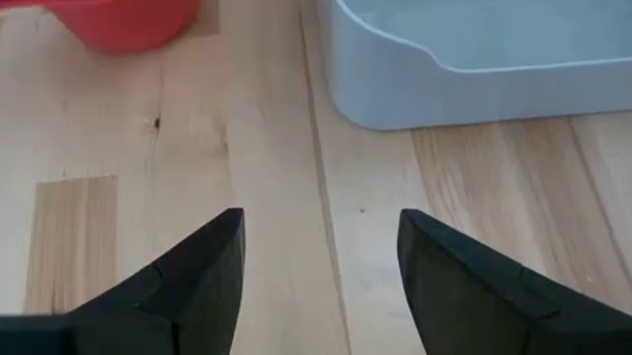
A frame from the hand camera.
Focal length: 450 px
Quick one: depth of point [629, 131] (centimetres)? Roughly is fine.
Point [629, 131] sits about 23 cm away.
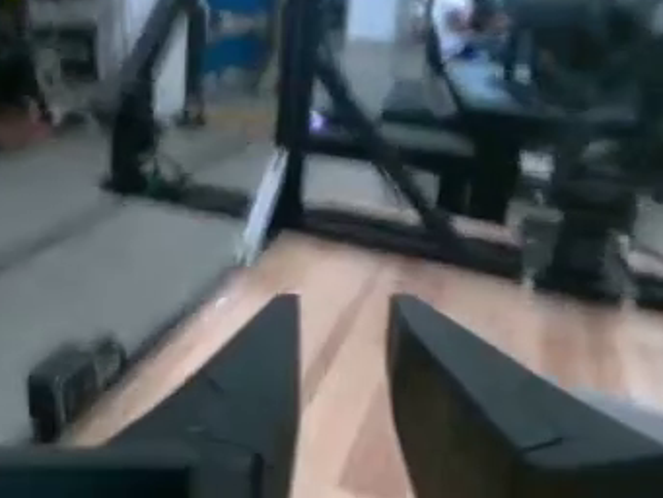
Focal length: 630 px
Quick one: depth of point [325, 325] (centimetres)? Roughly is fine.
Point [325, 325] sits about 64 cm away.
